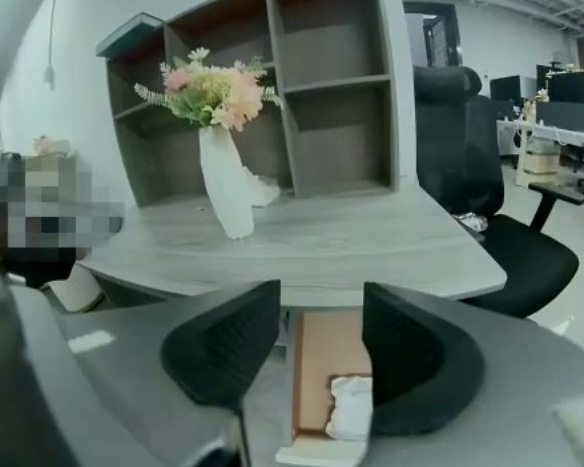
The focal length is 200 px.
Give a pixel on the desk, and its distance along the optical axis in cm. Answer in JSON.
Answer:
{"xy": [295, 238], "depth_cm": 35.7}

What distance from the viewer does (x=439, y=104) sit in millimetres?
596

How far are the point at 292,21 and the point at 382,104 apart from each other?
34.9 centimetres

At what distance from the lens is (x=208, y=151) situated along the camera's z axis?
1.008 ft

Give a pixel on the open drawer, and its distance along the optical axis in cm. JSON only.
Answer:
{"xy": [321, 363], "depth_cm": 31.6}

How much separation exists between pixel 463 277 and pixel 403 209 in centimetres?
19.9

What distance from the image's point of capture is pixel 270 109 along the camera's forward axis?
0.520 metres

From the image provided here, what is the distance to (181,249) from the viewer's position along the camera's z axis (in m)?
0.393

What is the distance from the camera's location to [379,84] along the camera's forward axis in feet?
1.161

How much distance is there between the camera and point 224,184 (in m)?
0.328

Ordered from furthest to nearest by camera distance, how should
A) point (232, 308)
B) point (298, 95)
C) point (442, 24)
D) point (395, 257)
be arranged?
point (442, 24), point (298, 95), point (395, 257), point (232, 308)

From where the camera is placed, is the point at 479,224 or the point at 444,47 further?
the point at 444,47

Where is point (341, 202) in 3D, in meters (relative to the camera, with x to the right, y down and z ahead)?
(0.112, -0.068, 0.449)

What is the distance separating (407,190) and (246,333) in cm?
48.2

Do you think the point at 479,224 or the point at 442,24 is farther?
the point at 442,24

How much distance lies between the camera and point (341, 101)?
1.507 feet

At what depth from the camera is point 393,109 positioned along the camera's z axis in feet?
1.170

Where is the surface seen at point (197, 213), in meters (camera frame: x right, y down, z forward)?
(-0.267, -0.048, 0.555)

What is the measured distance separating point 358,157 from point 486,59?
11.633 feet
